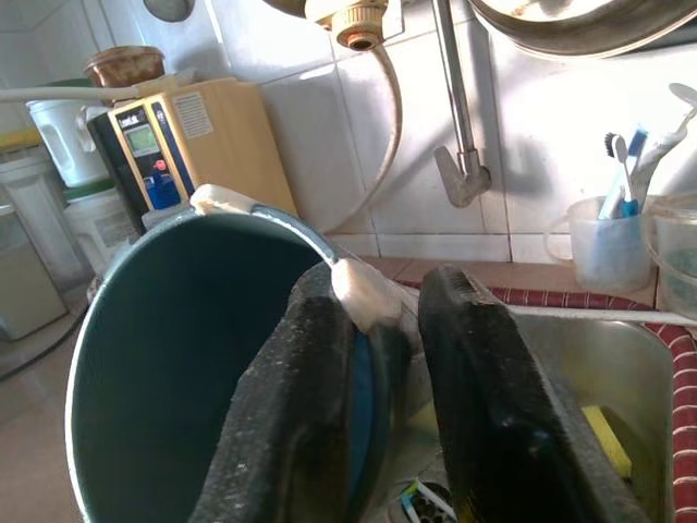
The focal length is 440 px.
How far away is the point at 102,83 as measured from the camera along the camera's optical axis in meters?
0.61

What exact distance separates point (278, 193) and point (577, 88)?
0.40 meters

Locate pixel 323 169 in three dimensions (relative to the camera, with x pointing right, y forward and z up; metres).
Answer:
(-0.039, 0.651, 0.127)

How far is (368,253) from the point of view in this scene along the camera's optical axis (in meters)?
0.67

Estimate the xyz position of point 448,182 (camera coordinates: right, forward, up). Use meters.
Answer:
(0.106, 0.471, 0.078)

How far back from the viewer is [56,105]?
0.69m

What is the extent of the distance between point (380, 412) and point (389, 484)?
17mm

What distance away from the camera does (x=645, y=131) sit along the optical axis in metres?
0.35

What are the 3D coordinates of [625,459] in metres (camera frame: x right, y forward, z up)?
(0.258, 0.406, -0.191)

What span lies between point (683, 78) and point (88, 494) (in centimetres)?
50.7

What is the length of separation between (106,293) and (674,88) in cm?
40.8

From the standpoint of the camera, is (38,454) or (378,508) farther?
(38,454)

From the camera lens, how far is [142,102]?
1.741 feet

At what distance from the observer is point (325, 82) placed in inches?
23.22

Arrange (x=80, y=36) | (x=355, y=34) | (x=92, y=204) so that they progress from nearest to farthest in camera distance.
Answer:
1. (x=355, y=34)
2. (x=92, y=204)
3. (x=80, y=36)

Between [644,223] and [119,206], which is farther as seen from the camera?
[119,206]

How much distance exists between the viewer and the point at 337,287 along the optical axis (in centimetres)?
7.7

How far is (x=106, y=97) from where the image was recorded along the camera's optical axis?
1.795 ft

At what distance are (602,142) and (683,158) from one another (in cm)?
7.0

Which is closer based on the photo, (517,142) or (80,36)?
(517,142)

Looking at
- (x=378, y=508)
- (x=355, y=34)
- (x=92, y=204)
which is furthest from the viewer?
(x=92, y=204)

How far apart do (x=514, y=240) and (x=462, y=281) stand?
486 mm

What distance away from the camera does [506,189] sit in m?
0.52
